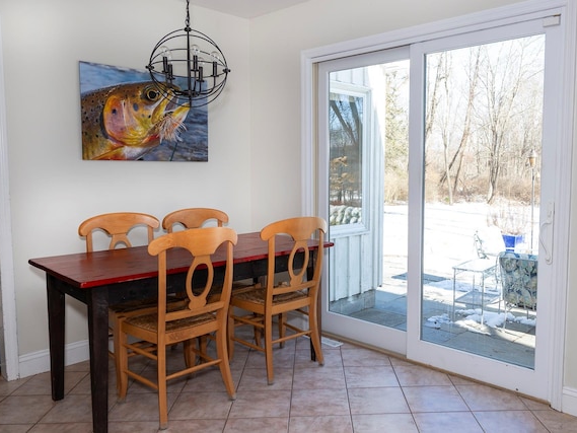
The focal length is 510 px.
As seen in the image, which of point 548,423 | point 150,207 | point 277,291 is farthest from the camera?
point 150,207

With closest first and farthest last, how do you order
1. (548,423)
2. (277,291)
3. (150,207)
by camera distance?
(548,423)
(277,291)
(150,207)

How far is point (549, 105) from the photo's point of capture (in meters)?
2.68

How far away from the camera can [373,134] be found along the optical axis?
142 inches

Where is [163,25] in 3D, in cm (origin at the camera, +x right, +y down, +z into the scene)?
(-91, -139, 373)

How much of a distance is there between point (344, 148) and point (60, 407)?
2.47m

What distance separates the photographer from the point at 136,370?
329cm

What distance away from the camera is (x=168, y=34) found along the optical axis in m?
3.59

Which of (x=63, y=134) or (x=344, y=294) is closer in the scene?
(x=63, y=134)

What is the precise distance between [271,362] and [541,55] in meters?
2.27

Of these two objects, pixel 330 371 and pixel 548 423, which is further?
pixel 330 371

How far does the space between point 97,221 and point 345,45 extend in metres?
2.03

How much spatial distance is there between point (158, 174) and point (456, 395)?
2474mm

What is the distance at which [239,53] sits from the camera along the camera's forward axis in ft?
13.9

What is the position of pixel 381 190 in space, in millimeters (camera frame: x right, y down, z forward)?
(646, -182, 3557)

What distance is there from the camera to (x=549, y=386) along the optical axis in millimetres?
2754

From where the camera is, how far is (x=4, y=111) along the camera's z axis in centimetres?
301

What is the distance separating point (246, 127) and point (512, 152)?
2.21 m

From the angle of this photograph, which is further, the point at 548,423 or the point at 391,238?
the point at 391,238

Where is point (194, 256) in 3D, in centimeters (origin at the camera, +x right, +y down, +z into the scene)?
(-47, 20, 255)

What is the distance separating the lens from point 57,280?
8.75 ft

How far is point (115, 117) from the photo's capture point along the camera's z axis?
346cm

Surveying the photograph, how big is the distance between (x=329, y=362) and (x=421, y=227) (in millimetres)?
1070
